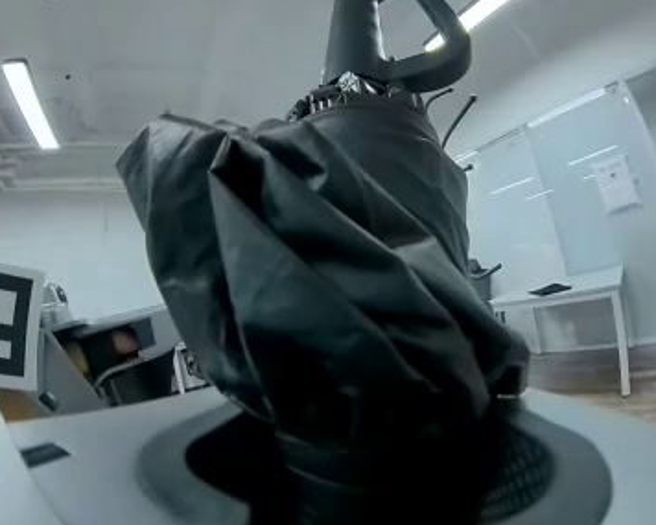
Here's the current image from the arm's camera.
Quick one: depth of the surface at 609,360?
Around 1.80 meters.
Quick one: depth of the surface at 522,140?
Around 2.49 meters.
Quick one: depth of the surface at 266,28?
Around 2.50 meters.
Quick one: depth of the surface at 588,186?
Around 1.98 meters.
Quick one: depth of the surface at 601,361?
Around 1.85 meters.
Quick one: depth of the surface at 249,80?
Around 3.26 meters.
